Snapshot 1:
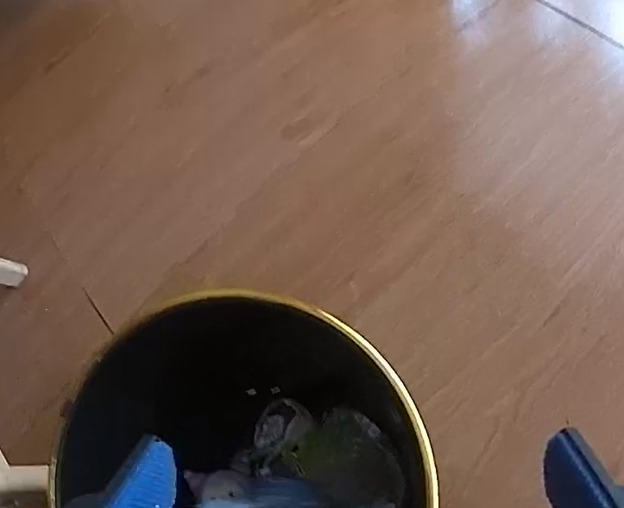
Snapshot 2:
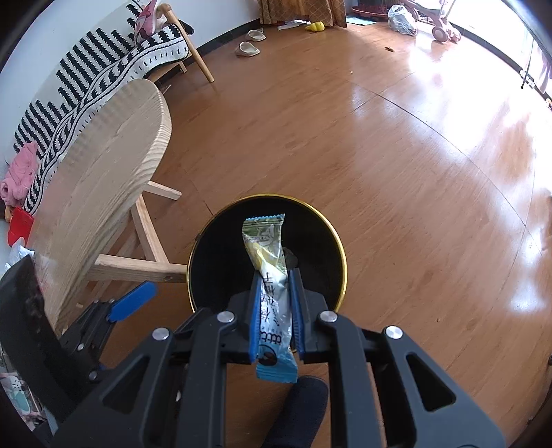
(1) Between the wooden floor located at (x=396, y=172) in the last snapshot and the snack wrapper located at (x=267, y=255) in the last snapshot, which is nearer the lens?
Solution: the snack wrapper
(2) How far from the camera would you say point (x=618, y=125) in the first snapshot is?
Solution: 61.1 cm
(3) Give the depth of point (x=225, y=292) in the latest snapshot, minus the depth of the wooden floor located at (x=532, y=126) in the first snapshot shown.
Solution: -23.9 cm
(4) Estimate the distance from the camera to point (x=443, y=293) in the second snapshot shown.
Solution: 40.8 cm
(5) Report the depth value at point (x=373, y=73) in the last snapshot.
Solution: 74.1 cm
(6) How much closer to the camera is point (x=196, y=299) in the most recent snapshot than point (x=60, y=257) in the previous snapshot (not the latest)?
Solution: 39.9 cm
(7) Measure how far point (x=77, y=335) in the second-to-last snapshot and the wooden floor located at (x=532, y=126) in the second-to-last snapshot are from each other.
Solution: 65.3 cm
